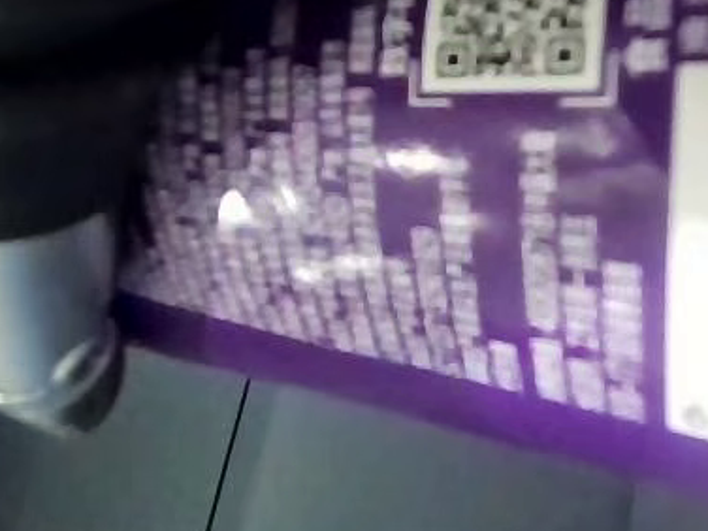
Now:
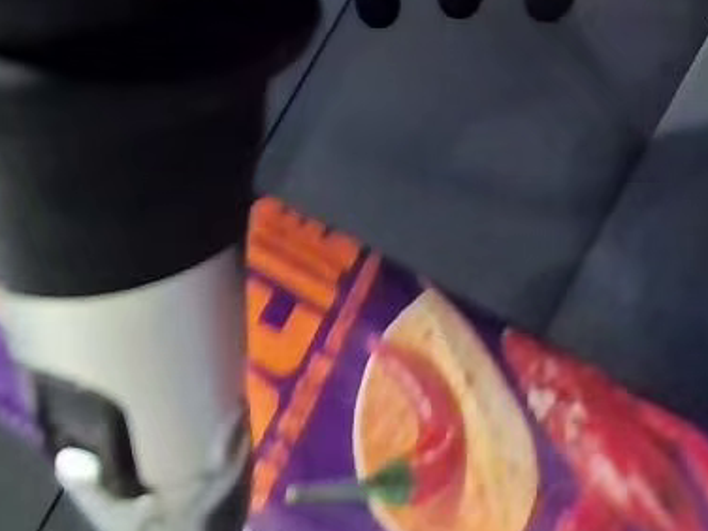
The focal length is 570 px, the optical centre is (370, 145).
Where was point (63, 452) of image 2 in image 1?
on the gripper
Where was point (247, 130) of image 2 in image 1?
on the gripper
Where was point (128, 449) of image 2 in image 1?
on the gripper
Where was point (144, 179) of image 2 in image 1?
on the gripper
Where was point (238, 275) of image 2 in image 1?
on the gripper
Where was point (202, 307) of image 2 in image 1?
on the gripper
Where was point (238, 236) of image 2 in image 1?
on the gripper
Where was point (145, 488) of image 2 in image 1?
on the gripper
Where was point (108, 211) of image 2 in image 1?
on the gripper
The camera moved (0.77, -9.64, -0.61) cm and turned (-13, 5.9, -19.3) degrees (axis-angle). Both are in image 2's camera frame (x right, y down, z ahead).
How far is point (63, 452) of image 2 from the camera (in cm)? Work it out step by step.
Same point in image 1: it moves with the camera, so can't triangulate
Depth ≈ 6.9 cm
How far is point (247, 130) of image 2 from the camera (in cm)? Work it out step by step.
Same point in image 1: it moves with the camera, so can't triangulate
Depth ≈ 6.3 cm
